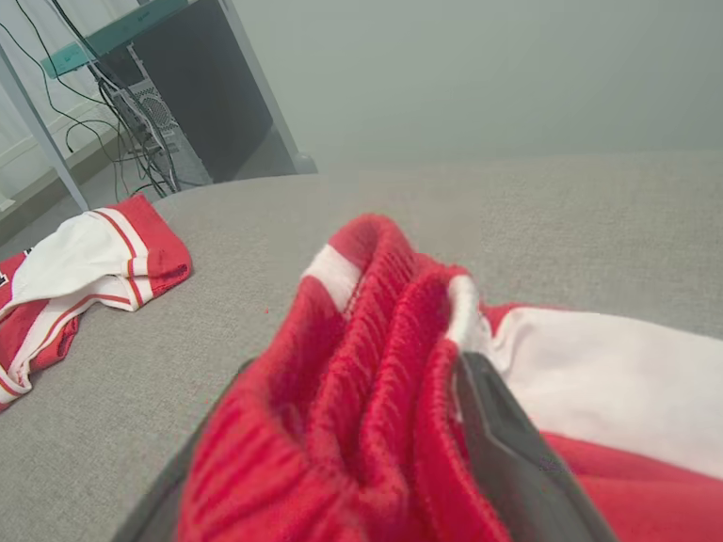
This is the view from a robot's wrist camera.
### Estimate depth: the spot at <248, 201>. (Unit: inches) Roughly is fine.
Approximately 16 in.

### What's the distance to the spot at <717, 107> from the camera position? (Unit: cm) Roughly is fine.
That's 46 cm.

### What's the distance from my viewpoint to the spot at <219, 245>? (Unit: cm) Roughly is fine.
Looks like 37 cm.

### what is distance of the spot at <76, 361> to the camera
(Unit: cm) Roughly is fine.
Roughly 30 cm from the viewpoint.

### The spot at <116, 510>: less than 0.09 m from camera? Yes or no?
No

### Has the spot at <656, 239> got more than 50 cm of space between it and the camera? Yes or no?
No

